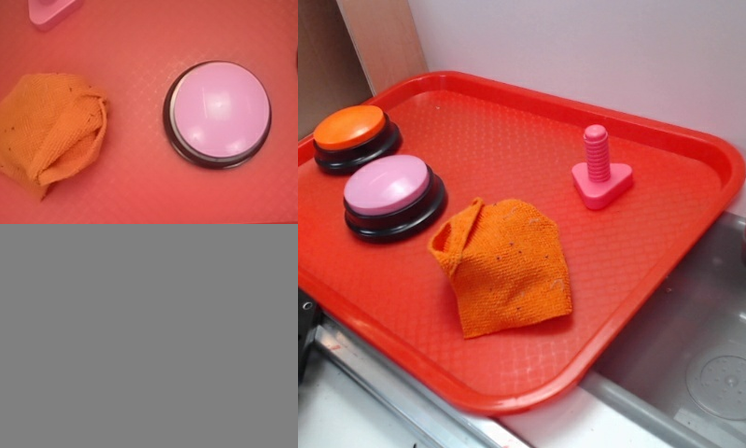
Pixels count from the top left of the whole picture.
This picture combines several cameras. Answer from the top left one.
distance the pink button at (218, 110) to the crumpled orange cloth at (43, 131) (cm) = 13.2
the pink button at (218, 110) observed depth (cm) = 25.5
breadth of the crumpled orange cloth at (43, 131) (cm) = 9.8
